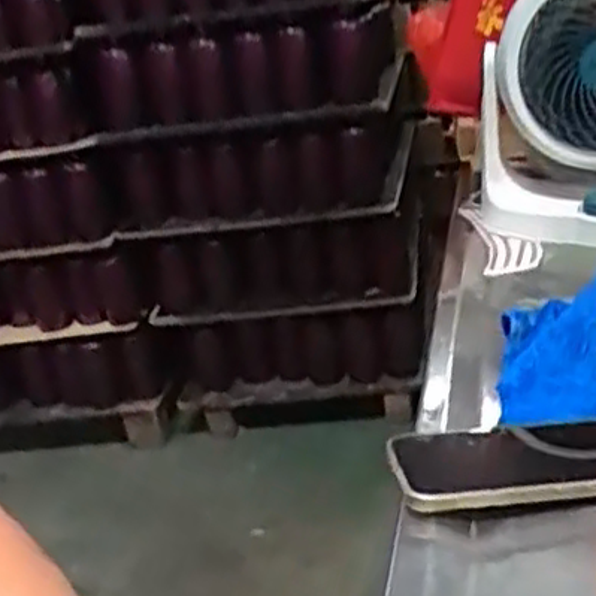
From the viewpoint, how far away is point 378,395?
2087 millimetres

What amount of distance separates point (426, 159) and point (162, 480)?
1.351 metres

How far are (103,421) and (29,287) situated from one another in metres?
0.330

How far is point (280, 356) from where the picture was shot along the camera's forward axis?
214.5 cm

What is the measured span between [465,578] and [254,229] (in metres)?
1.567

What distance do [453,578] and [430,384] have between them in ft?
1.059

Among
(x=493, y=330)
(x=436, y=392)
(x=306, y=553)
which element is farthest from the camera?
(x=306, y=553)

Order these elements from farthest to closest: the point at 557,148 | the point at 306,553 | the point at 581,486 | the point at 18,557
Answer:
the point at 306,553 → the point at 557,148 → the point at 581,486 → the point at 18,557

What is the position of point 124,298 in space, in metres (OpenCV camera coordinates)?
(-0.365, 0.002, 2.101)

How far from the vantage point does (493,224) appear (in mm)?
1017

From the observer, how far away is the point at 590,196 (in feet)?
3.384

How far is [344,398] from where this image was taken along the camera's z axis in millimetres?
2129

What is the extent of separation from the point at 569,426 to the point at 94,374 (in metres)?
1.697

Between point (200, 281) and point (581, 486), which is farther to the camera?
point (200, 281)

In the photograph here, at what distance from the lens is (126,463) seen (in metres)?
2.119

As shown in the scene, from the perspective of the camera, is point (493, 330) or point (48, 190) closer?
point (493, 330)

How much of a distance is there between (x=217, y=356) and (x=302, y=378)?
0.629 ft

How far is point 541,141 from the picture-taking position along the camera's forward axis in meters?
0.960

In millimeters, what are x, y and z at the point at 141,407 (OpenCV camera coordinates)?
(-346, 242, 2175)

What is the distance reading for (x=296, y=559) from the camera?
1.721 metres

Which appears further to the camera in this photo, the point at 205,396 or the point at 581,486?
the point at 205,396

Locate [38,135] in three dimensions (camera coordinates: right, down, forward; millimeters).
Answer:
(-516, -321, 2013)

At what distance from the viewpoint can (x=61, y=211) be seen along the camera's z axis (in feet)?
6.604
